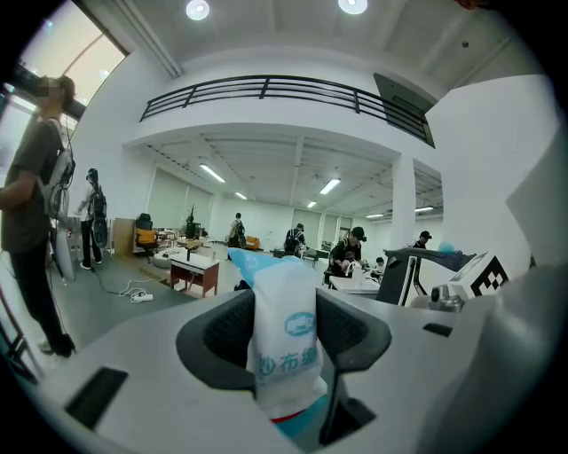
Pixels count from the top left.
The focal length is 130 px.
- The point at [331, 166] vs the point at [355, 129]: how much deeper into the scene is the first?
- 1.40 metres
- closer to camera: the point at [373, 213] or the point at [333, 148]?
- The point at [333, 148]
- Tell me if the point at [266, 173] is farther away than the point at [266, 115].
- Yes
